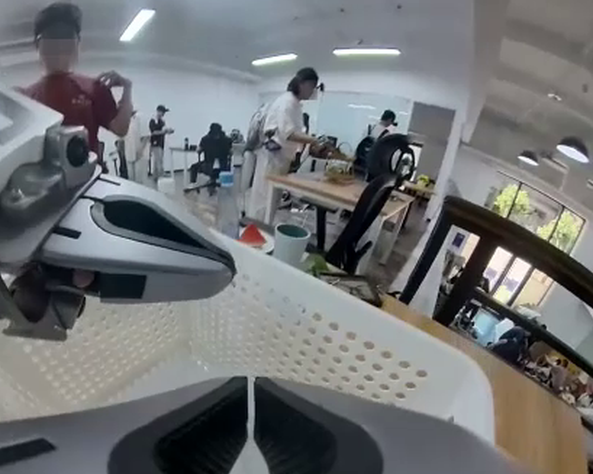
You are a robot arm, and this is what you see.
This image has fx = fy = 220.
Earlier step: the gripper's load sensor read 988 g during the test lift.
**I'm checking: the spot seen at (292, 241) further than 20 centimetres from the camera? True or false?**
true

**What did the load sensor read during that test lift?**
The load sensor read 988 g during the test lift.

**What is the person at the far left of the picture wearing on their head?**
A dark cap

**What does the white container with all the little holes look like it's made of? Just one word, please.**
Plastic

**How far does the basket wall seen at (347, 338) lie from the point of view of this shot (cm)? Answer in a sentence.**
Looking through the camera, the basket wall seen at (347, 338) is about 17.2 centimetres away.

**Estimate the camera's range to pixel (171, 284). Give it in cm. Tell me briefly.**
Measured from the camera, pixel (171, 284) is 10.4 centimetres away.

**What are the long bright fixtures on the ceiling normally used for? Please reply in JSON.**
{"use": "lighting the room"}

